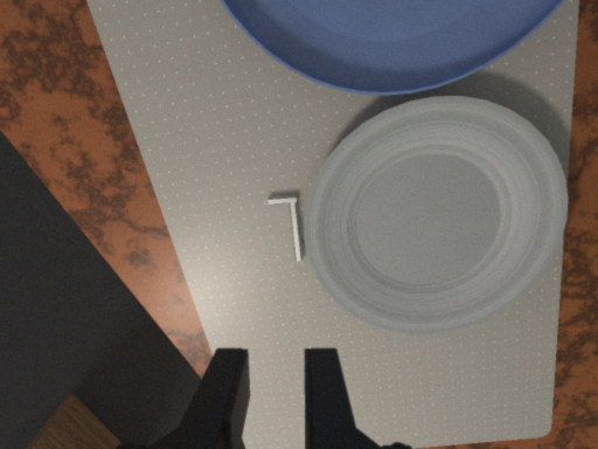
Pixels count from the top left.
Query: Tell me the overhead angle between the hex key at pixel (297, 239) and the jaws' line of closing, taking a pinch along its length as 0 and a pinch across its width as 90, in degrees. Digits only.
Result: 85
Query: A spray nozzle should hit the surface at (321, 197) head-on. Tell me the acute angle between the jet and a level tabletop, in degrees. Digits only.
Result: 72
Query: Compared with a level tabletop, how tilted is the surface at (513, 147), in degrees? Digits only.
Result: 18
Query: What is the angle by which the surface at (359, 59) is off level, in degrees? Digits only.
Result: 17
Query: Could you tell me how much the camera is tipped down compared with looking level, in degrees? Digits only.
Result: 67
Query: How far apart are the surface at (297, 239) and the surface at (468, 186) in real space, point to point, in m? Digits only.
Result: 0.150
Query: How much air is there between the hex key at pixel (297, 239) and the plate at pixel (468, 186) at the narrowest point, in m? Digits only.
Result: 0.013
